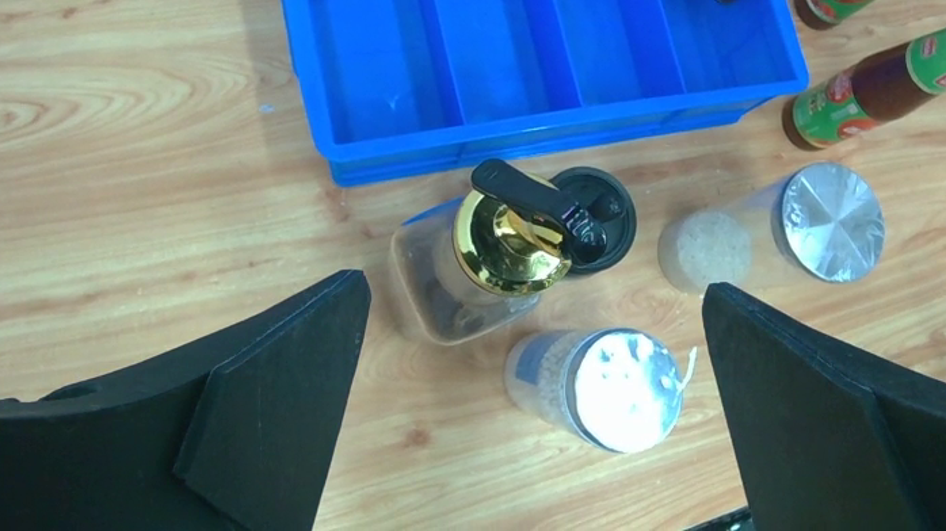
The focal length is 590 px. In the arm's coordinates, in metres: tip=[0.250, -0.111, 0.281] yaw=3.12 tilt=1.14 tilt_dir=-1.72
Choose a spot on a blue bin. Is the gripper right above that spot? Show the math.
Blue bin: pixel (510, 29)
Going straight down, the gripper lands at: (432, 329)
Offset right in the image ≈ 0.044 m
Offset up in the image ≈ 0.234 m
Image right, in the arm's axes = (cos(yaw), sin(yaw)) = (cos(3.12), sin(3.12)) = (-1.000, 0.022)
Image up, in the arm's axes = (-sin(yaw), cos(yaw)) = (-0.022, -1.000)
Move = offset right * image right + offset up * image up = 0.044 * (-1.000, 0.022) + 0.234 * (-0.022, -1.000) = (-0.049, -0.233) m
Target = tip + move = (0.250, -0.111) + (-0.049, -0.233) = (0.201, -0.344) m
Distance to move = sqrt((-0.049)^2 + (-0.233)^2) = 0.238 m
Lined up (within 0.02 m)? 0.238 >= 0.02, so no
